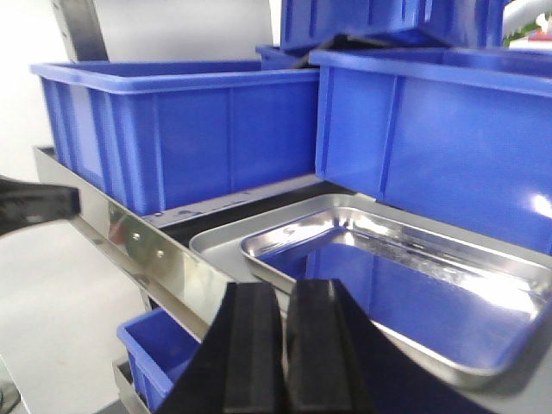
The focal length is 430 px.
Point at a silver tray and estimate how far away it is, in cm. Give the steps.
Pixel: (459, 297)
Edges: (242, 241), (534, 330)
Apparent size = √((534 - 242)² + (330 - 241)²) = 305 px
Real size ≈ 27.1 cm
Depth = focal length · real size / apparent size = 430 · 27.1 / 305 = 38.2 cm
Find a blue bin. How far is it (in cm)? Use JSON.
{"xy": [166, 135], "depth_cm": 51.5}
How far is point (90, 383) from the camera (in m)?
1.15
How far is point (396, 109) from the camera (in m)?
0.52
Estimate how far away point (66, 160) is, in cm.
69.1
